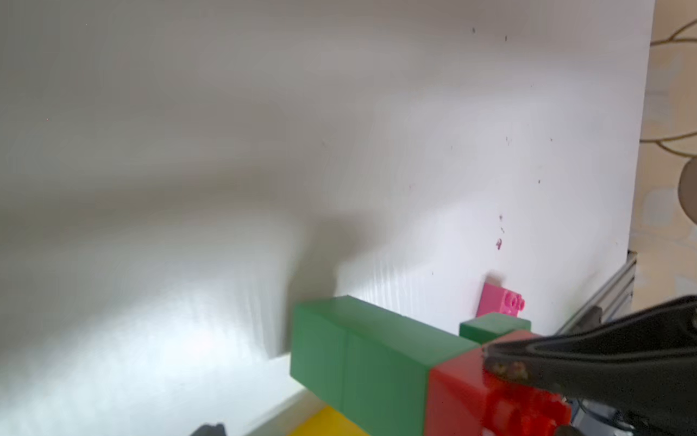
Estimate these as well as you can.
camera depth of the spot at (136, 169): 12.8 centimetres
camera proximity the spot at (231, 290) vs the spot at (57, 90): the spot at (57, 90)
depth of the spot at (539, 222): 32.1 centimetres
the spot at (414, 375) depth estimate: 11.7 centimetres
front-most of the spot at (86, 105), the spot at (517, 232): the spot at (86, 105)
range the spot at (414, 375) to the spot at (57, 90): 13.2 centimetres
